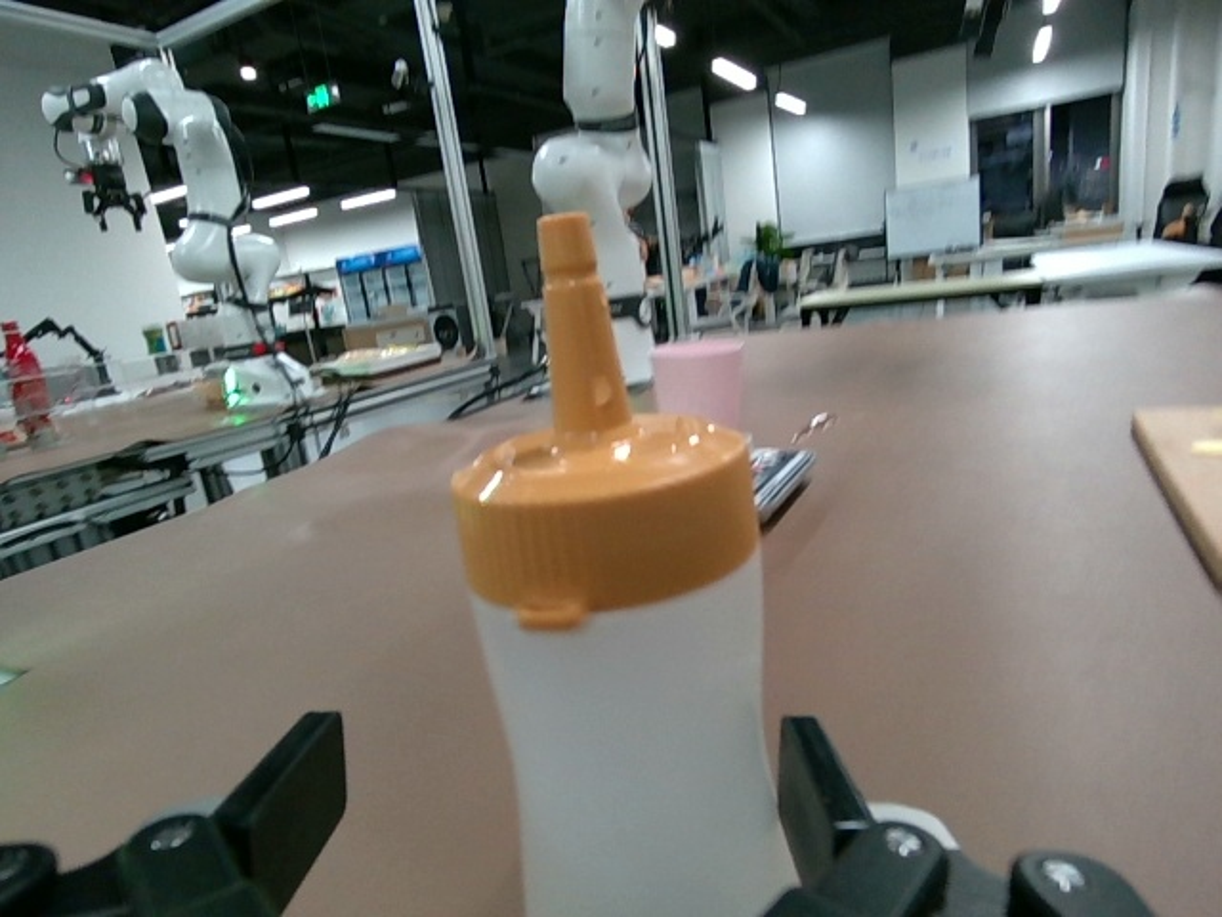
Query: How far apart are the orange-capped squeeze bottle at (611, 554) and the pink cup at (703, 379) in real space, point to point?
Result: roughly 46.5 cm
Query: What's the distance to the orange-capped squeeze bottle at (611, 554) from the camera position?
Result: roughly 11.3 cm
